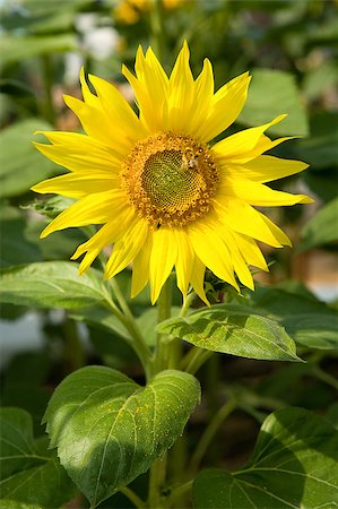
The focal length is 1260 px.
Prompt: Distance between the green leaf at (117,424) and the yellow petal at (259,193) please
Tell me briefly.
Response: Estimated: 140 millimetres.

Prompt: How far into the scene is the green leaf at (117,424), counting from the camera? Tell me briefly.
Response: About 638 millimetres from the camera.

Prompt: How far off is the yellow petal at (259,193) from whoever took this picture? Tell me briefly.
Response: Approximately 659 millimetres.

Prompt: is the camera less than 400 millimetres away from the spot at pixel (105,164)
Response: No

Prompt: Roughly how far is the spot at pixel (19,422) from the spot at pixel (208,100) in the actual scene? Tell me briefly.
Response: It comes to 230 millimetres.

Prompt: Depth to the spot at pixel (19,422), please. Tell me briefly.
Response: I'd estimate 754 millimetres.

